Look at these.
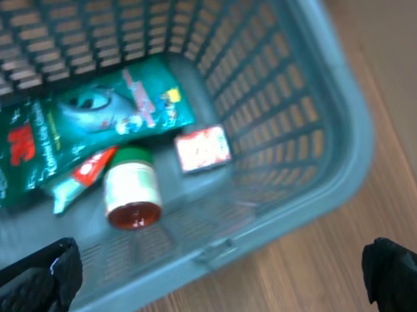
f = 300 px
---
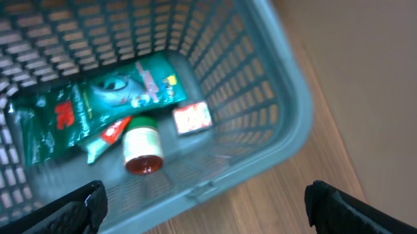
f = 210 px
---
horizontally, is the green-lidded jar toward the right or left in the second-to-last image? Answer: left
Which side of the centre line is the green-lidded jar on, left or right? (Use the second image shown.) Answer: left
